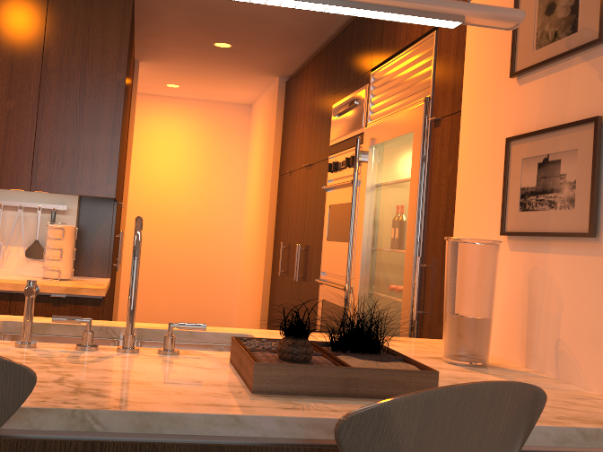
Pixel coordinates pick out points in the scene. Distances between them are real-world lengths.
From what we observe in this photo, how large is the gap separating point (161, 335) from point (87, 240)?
231 cm

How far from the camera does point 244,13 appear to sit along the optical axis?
4844 mm

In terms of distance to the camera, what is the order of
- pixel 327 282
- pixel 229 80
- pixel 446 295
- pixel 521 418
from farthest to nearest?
1. pixel 229 80
2. pixel 327 282
3. pixel 446 295
4. pixel 521 418

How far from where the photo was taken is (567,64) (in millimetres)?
2161

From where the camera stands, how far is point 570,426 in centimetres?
152

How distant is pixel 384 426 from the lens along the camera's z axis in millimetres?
1059

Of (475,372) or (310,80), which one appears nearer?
(475,372)

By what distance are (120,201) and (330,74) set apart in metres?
1.76

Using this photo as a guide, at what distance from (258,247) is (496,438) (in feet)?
19.4

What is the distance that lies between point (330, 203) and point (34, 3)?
2.01m

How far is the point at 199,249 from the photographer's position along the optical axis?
321 inches

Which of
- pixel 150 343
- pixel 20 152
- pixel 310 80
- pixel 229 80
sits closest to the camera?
pixel 150 343

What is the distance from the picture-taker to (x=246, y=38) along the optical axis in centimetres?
546

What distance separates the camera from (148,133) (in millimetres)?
8053

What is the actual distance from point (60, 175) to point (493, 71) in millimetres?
2486

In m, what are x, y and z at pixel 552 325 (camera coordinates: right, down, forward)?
(0.67, 0.27, 2.15)

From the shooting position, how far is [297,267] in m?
5.46

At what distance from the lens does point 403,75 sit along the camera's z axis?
3.65m

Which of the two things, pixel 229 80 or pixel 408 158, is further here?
pixel 229 80

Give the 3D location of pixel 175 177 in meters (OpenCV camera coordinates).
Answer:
(-1.29, -0.50, 8.11)

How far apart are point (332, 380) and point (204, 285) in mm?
6644

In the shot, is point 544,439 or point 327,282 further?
point 327,282

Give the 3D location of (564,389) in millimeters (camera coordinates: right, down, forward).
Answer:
(631, 392, 1945)
